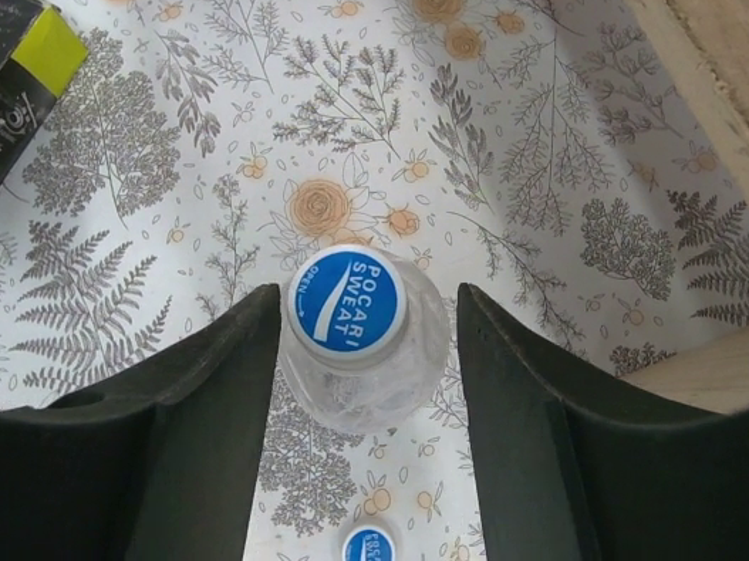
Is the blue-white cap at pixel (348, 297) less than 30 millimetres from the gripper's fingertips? Yes.
